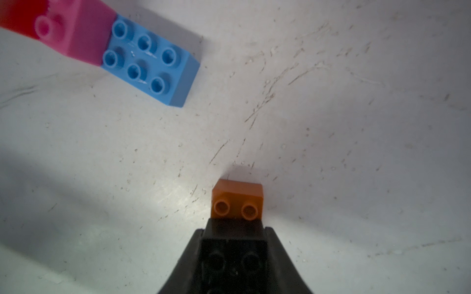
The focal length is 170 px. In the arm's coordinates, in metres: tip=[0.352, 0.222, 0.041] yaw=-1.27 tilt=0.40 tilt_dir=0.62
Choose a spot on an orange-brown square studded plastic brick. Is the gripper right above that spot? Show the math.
Orange-brown square studded plastic brick: at (238, 197)
Spot straight below the gripper: (233, 237)
Error right in the picture ≈ 0.001 m
Error up in the picture ≈ 0.021 m
Picture right, in the arm's axes = (cos(yaw), sin(yaw)) = (cos(-1.27), sin(-1.27)) = (0.296, -0.955)
Picture up, in the arm's axes = (-sin(yaw), cos(yaw)) = (0.955, 0.296)
Move = error right · picture right + error up · picture up = 0.001 · (0.296, -0.955) + 0.021 · (0.955, 0.296) = (0.020, 0.005) m
Target = tip + move = (0.352, 0.222) + (0.020, 0.005) = (0.372, 0.227) m
Length of the move = √(0.020² + 0.005²) = 0.021 m
Lined up (within 0.02 m)? 0.021 ≥ 0.02, so no
